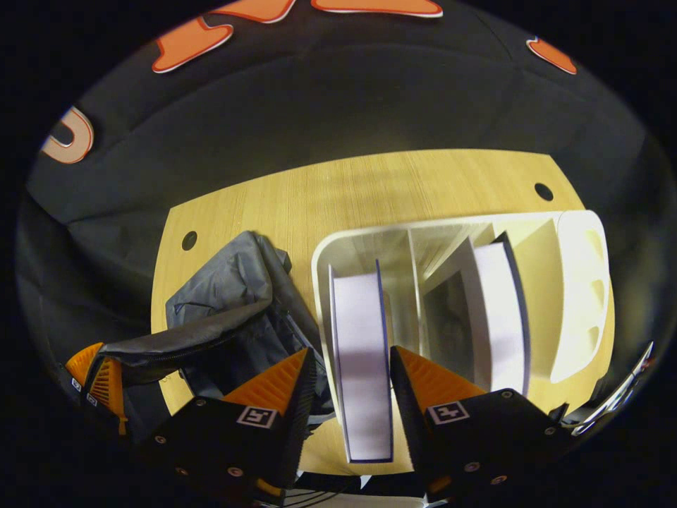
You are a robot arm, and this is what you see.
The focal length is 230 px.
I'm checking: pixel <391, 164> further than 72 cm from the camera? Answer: No.
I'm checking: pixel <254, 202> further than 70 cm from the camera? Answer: No.
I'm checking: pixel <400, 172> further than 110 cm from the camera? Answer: No.
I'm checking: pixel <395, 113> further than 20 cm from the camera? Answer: Yes.
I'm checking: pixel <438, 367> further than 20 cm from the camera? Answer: No.
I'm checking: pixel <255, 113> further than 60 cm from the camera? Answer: No.
